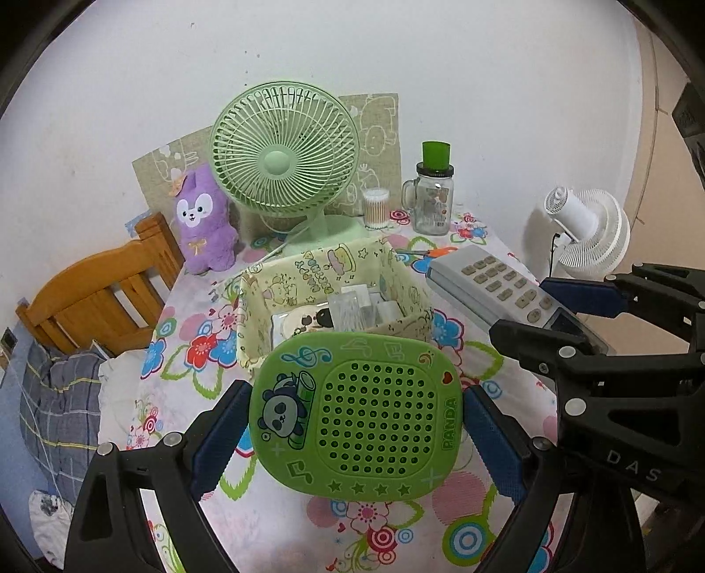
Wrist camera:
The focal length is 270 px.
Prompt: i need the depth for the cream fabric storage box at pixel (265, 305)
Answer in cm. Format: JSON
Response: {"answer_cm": 37.0}

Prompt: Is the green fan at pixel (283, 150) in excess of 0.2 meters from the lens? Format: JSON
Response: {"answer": true}

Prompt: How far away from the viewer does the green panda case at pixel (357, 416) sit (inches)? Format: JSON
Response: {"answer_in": 4.2}

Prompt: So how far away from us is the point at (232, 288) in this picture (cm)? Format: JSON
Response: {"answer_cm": 47.8}

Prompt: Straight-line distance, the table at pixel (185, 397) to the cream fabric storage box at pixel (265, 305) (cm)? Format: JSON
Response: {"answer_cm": 18.5}

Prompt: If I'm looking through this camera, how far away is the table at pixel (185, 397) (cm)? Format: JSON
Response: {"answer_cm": 31.9}

